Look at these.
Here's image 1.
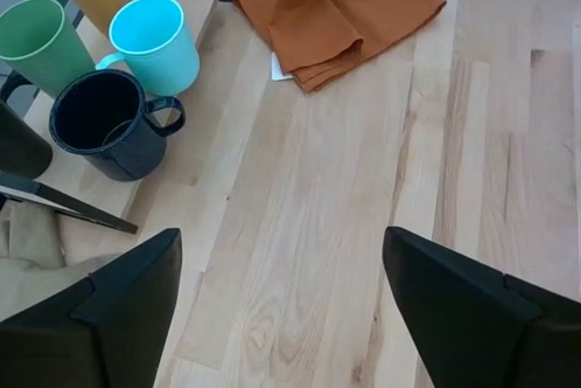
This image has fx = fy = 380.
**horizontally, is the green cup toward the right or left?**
Left.

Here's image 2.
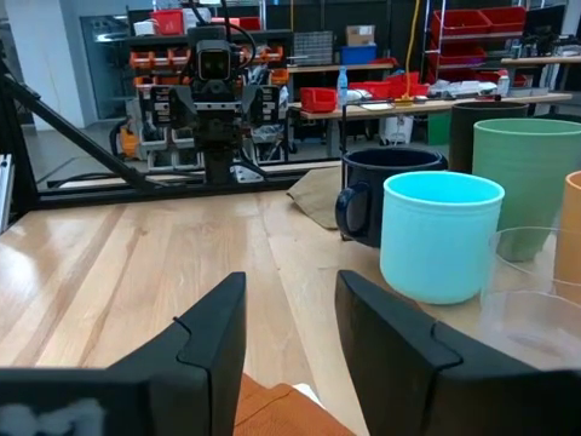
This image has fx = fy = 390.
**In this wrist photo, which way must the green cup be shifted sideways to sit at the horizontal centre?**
Left.

